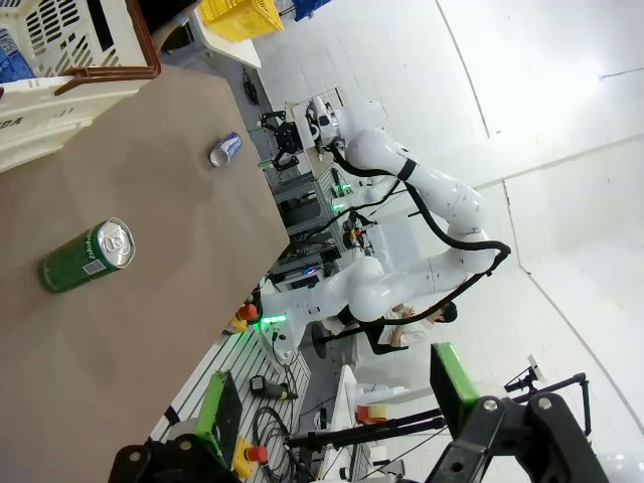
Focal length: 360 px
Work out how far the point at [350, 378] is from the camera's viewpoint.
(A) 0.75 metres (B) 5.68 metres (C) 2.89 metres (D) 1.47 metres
(D)
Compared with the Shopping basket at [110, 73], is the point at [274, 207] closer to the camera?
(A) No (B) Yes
(A)
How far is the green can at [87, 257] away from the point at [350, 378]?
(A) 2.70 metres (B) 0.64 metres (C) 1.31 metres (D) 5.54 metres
(C)
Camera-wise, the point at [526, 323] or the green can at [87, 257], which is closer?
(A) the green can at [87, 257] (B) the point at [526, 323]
(A)
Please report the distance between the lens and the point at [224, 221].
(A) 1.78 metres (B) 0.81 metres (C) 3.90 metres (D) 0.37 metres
(B)
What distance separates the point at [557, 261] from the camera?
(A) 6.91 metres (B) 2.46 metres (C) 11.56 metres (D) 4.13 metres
(D)
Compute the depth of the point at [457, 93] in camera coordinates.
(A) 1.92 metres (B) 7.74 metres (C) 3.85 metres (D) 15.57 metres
(C)
